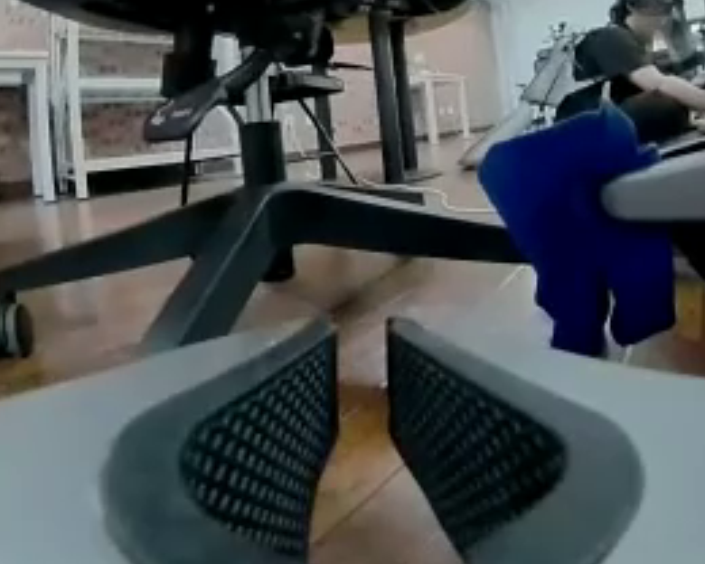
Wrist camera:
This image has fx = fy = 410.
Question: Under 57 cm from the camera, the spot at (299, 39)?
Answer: yes

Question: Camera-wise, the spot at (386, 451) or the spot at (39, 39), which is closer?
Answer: The spot at (386, 451) is closer.

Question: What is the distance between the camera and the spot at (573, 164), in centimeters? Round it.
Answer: It's roughly 20 cm from the lens.

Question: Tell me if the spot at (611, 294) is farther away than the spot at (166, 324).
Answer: no

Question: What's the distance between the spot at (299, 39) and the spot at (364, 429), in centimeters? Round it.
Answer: Best guess: 37 cm.

